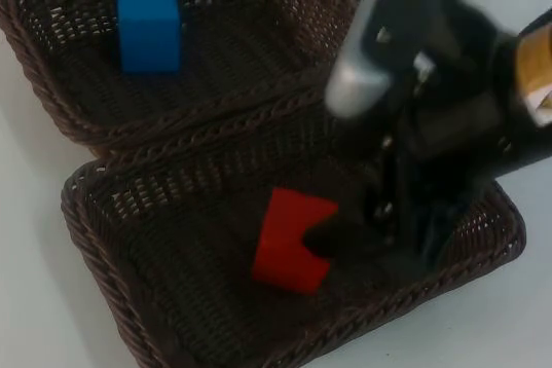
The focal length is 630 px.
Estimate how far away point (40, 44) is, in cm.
53.7
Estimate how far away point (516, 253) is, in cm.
44.2
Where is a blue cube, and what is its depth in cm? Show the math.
Pixel: (148, 35)
Opposite edges: (118, 37), (180, 37)
Span in the image = 180 - 118 = 62 px
True span ≈ 5.1 cm
Distance from the camera = focal length · true span / span in the image = 630 · 5.1 / 62 = 51.8 cm
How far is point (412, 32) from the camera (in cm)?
27.2
